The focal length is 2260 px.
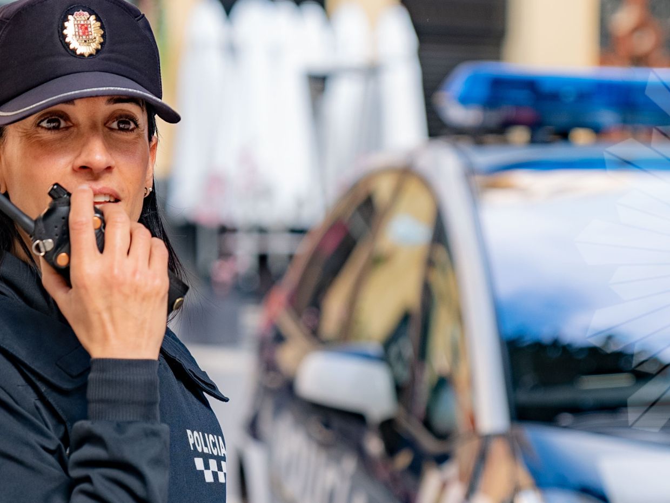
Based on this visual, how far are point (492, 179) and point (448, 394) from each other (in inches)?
31.7

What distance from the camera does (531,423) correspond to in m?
4.50

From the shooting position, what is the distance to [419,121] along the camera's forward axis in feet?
68.1

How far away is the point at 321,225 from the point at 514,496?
3.69 m

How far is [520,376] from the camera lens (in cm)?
467

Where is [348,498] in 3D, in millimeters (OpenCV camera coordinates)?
(32, 582, 5324)

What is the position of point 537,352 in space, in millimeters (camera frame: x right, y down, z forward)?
(432, 215, 4839)

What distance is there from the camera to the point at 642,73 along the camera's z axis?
22.2 feet

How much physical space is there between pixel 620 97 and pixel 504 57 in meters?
20.5

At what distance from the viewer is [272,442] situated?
268 inches

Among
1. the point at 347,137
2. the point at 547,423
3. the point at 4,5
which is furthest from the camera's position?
the point at 347,137

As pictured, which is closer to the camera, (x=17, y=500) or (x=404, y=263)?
(x=17, y=500)

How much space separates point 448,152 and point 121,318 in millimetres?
3590

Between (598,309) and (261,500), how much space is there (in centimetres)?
216

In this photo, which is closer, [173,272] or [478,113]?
[173,272]

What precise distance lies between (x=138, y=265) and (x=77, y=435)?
207 mm

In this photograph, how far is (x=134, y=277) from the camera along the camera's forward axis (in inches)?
90.0

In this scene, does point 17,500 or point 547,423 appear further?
point 547,423

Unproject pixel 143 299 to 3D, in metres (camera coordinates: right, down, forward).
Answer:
(-0.19, 0.05, 2.29)

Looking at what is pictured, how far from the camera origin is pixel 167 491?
2.35 metres

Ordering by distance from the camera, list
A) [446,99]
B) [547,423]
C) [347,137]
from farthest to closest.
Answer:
[347,137], [446,99], [547,423]

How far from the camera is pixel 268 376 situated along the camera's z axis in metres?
7.21

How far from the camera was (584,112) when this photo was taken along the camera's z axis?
672 cm
